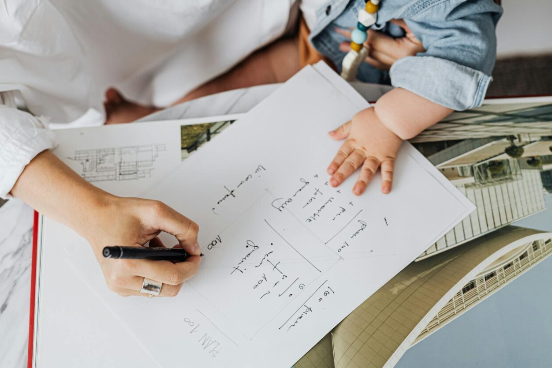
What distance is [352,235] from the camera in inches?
19.7

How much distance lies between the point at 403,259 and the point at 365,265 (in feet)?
0.14

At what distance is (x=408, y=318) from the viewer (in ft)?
1.56

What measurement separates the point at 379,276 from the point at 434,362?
10 cm

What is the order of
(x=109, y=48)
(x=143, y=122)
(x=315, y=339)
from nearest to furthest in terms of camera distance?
(x=315, y=339)
(x=143, y=122)
(x=109, y=48)

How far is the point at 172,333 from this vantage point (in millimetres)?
468

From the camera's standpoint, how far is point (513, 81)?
1.13 meters

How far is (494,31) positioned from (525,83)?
0.66 m

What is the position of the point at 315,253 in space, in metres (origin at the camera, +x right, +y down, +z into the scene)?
(0.04, 0.08, 0.49)

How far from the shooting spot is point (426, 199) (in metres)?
0.52

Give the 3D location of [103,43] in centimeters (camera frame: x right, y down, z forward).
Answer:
(-25, -20, 67)

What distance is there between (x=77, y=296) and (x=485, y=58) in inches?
21.0

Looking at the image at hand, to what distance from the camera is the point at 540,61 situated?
1129 mm

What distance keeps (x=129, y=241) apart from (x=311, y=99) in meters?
0.27

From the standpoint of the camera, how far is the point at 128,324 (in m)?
0.47

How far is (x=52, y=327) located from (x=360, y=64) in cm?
53

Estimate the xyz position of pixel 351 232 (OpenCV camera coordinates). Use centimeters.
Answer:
(8, 5, 50)

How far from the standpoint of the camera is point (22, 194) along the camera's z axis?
508mm

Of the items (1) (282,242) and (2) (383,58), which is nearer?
(1) (282,242)

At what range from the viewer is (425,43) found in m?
0.57

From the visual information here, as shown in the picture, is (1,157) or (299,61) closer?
(1,157)

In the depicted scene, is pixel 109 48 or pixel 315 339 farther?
pixel 109 48

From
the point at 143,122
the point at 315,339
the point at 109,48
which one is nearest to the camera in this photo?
the point at 315,339
